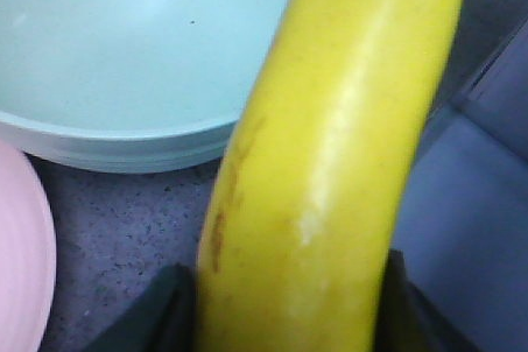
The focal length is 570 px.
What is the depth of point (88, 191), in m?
0.27
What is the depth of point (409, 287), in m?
0.11
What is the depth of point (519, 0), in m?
0.37
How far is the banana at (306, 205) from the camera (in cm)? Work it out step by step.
Actual size ≈ 3.6 cm
Endpoints: (216, 184), (394, 226)
Size in pixels = sqrt((394 - 216)^2 + (226 - 184)^2) = 183 px
Distance = focal length * actual size / size in pixels = 570 * 3.6 / 183 = 11.2 cm
